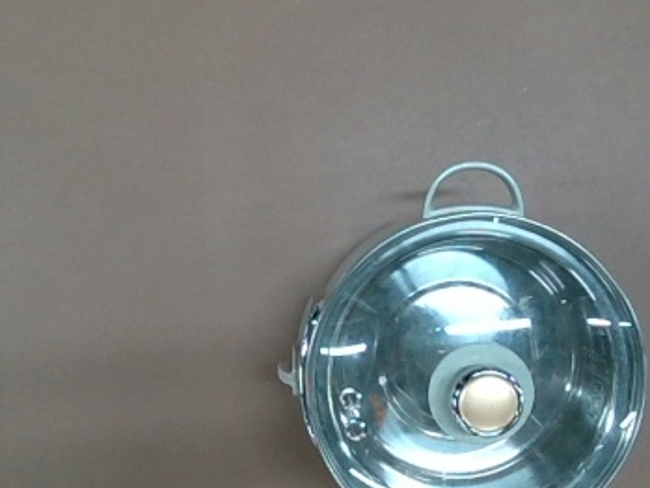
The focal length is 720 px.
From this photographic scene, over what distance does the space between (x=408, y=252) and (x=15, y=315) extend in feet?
1.161

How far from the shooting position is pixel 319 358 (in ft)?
1.744

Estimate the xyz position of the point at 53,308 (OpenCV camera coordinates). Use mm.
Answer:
(-237, 57, 644)

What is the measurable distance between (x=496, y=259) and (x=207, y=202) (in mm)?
251

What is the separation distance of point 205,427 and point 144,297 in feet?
0.417

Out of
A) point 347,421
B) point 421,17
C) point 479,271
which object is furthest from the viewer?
point 421,17

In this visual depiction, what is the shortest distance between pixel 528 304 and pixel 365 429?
17.2cm

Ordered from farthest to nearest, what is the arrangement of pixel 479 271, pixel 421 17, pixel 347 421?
pixel 421 17, pixel 479 271, pixel 347 421

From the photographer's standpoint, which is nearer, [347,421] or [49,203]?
[347,421]

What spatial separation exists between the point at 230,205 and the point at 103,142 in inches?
4.75

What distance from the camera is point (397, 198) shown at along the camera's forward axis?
2.058ft

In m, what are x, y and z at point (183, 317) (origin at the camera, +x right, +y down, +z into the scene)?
(-0.123, 0.065, 0.638)

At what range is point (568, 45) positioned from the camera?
2.029 ft

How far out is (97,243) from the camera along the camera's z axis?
2.105ft

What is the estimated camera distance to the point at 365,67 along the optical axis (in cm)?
62.8

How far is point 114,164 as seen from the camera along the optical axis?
0.641 meters

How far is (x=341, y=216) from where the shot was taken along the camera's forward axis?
63.0 cm

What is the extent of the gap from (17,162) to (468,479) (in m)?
0.465

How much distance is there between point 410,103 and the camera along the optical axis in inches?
24.66

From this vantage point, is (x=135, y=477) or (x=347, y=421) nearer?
(x=347, y=421)

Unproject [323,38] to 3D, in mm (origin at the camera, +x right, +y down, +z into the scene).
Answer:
(-1, -173, 630)

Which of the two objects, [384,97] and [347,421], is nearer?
[347,421]

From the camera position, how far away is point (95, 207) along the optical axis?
2.105 ft
